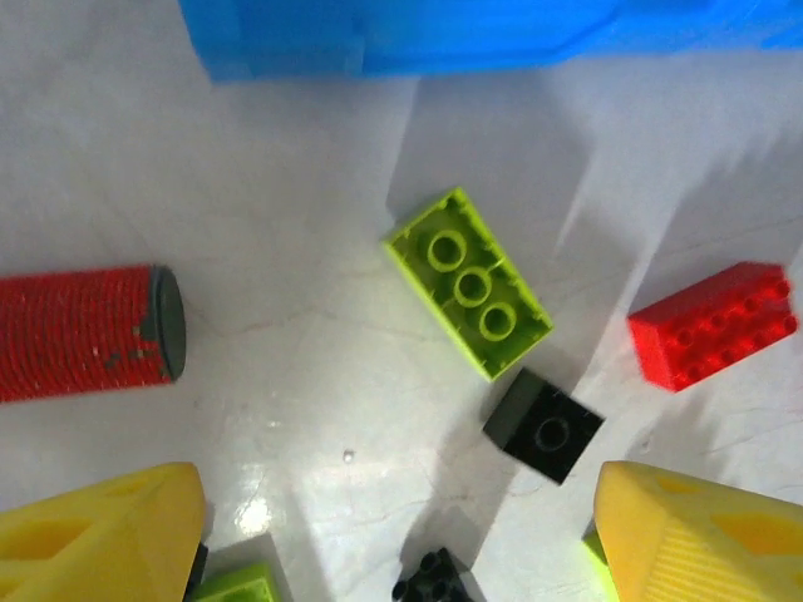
Ignoring sideways offset, the lime-green studded brick at (447, 251) is ahead of the fingertips along the approach axis by 9.5 centimetres.
Getting the fingertips onto the lime-green lego at (249, 583) requires moving 5.4 centimetres to the left, 10.0 centimetres down and 4.9 centimetres forward.
Aligning the fingers with the lime-green studded brick at (447, 251), as seen in the wrist camera, takes a vertical move of 1.3 centimetres up.
To bring the tool in line with the lime-green studded brick at (447, 251), nudge it right.
